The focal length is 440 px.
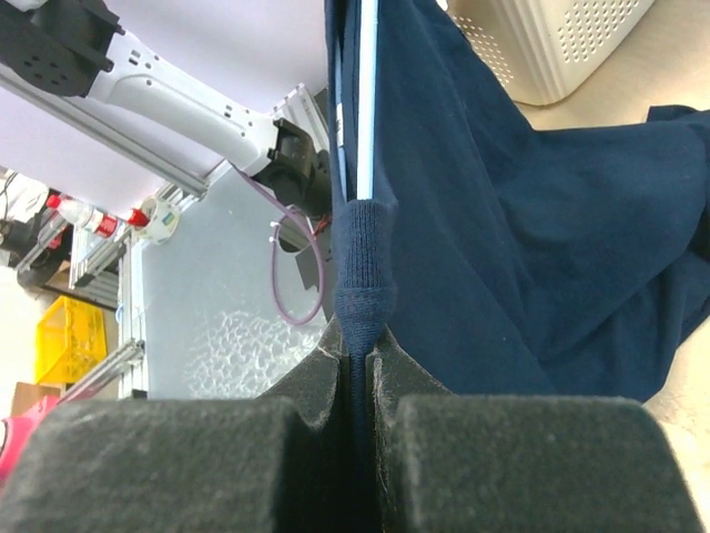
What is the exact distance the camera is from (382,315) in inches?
4.44

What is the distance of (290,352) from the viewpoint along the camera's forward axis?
2.007 feet

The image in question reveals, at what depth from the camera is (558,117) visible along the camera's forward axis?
1.667 ft

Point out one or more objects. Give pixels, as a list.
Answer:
- hanger wire (369, 100)
- t-shirt (534, 221)

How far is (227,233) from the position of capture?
802 millimetres

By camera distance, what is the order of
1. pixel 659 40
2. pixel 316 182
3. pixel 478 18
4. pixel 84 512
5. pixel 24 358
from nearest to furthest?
1. pixel 84 512
2. pixel 478 18
3. pixel 659 40
4. pixel 316 182
5. pixel 24 358

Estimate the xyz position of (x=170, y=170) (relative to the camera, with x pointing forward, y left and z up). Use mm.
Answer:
(854, 379, 201)

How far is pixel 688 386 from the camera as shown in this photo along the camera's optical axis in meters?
0.35

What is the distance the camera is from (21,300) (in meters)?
2.64

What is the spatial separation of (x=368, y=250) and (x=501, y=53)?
434 millimetres

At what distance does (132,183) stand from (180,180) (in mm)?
229

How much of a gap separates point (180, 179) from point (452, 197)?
2.548 ft

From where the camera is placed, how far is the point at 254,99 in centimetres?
82.5

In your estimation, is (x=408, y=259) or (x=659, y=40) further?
(x=659, y=40)

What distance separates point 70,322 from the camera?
8.100 feet

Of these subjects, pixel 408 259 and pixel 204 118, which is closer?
pixel 408 259

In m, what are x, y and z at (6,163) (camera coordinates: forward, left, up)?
(0.902, 0.748, 0.228)

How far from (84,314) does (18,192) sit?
135.5 centimetres
